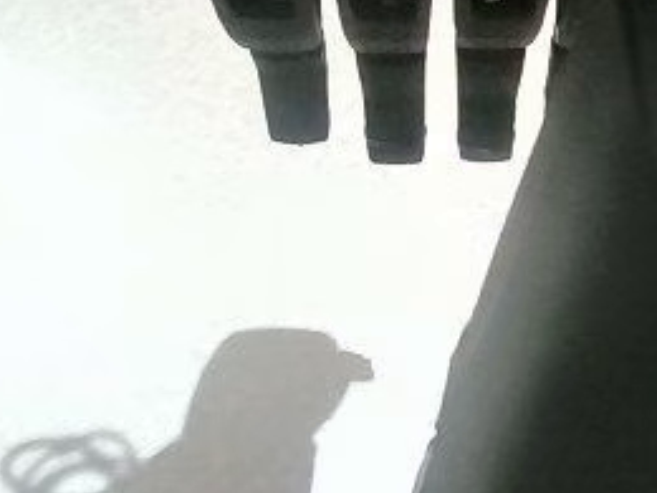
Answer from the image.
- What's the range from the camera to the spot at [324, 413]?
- 58.8cm
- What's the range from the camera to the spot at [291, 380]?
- 59.0cm
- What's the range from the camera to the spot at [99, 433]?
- 55.9cm
